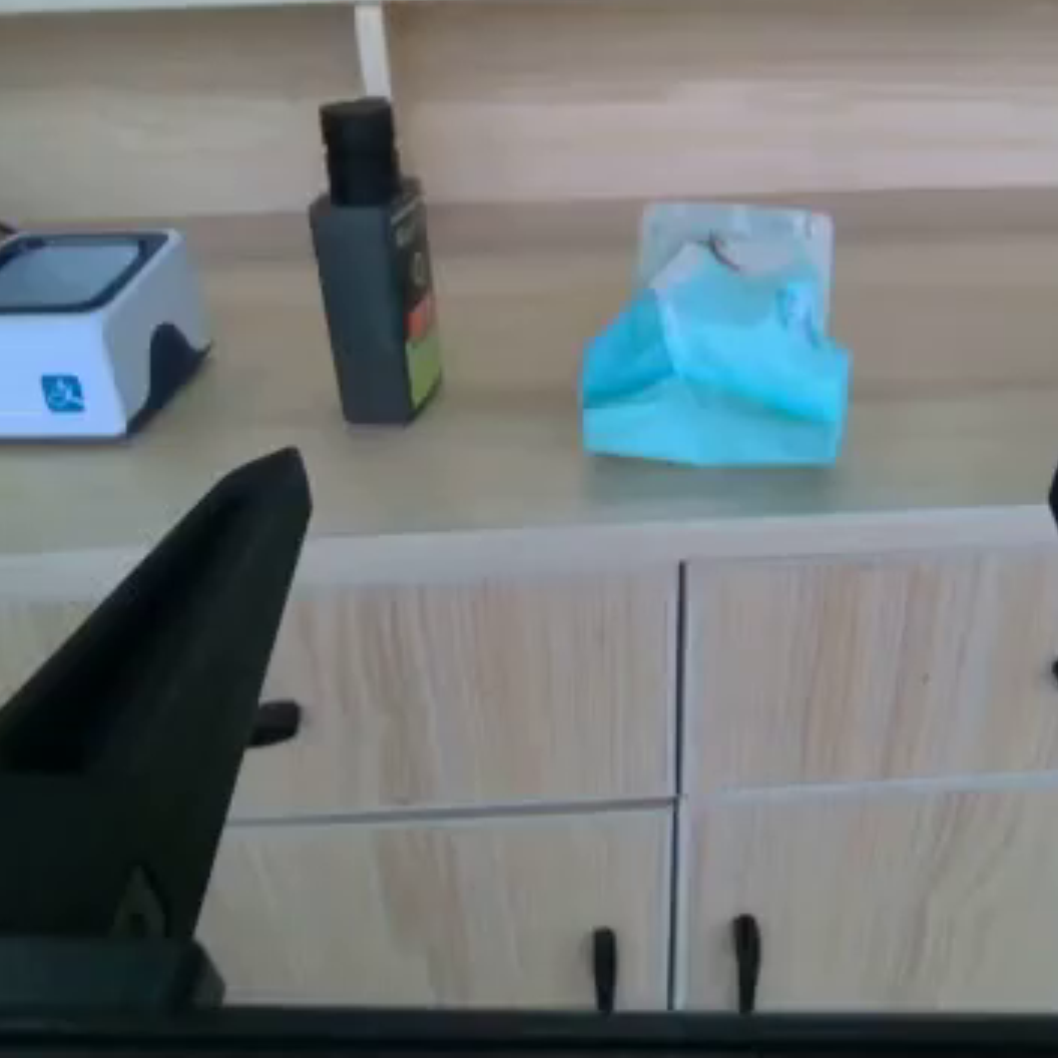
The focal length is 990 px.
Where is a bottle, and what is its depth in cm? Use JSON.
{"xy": [368, 211], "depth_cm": 41.1}
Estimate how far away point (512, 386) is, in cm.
45.8
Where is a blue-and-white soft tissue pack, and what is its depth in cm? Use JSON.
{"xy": [716, 365], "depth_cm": 37.2}
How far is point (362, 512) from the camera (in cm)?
38.3
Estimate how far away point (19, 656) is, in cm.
39.9
